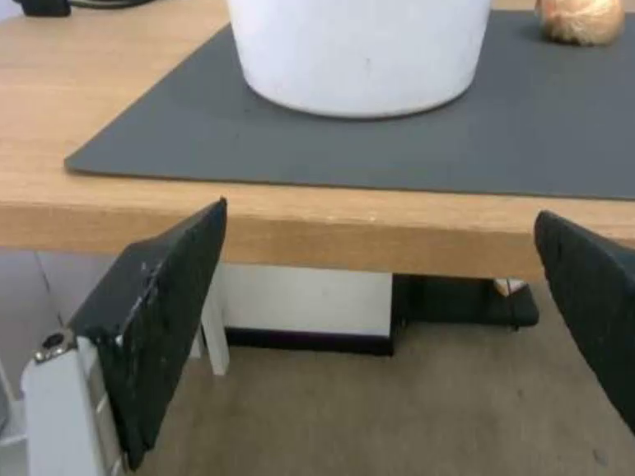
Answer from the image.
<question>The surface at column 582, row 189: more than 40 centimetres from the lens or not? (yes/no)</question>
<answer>no</answer>
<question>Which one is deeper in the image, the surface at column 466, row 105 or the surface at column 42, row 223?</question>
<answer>surface at column 466, row 105</answer>
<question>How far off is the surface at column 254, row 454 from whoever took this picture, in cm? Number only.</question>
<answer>98.2</answer>
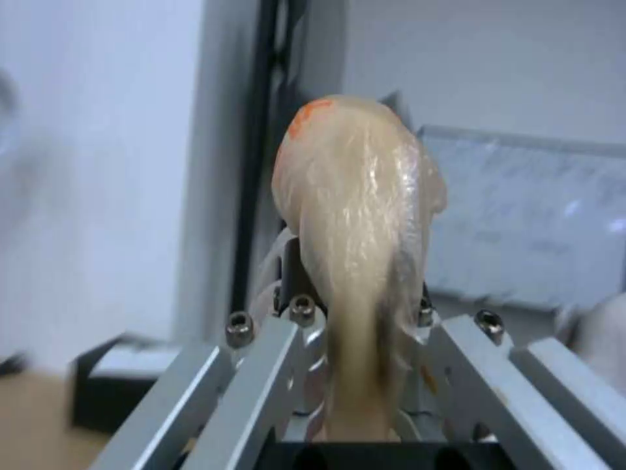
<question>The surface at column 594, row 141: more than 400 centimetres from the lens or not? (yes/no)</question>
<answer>no</answer>
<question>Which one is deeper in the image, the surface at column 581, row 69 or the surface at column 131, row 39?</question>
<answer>surface at column 581, row 69</answer>
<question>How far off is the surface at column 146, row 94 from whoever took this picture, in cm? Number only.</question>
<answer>66.3</answer>
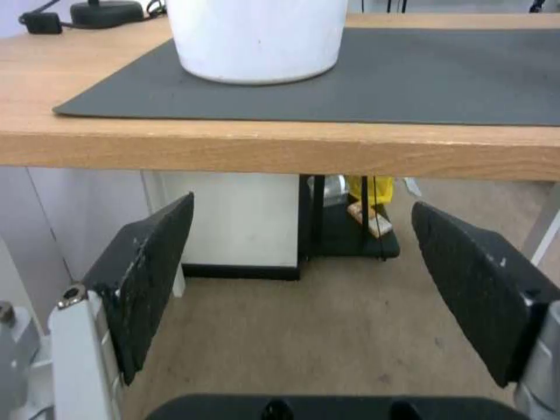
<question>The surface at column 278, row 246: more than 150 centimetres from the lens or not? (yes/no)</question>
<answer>no</answer>
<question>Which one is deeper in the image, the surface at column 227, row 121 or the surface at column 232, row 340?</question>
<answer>surface at column 232, row 340</answer>
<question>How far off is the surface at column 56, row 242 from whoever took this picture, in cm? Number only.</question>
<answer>106.2</answer>
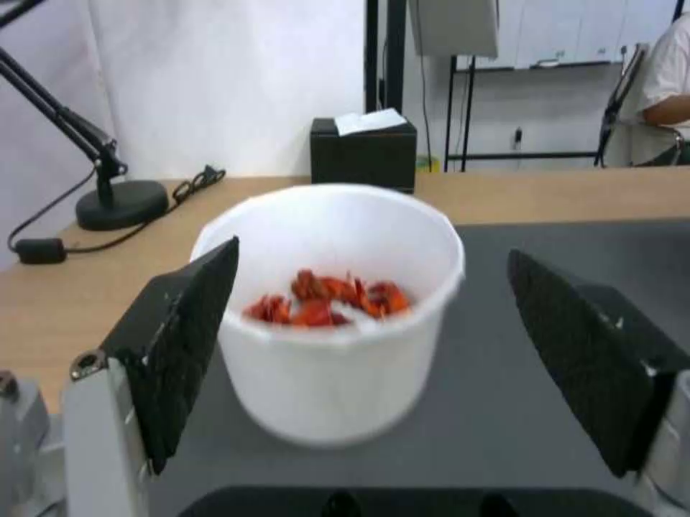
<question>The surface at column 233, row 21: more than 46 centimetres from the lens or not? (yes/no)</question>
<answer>yes</answer>
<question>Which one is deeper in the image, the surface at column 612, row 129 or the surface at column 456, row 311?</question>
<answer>surface at column 612, row 129</answer>
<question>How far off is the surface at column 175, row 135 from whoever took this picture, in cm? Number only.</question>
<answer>76.3</answer>
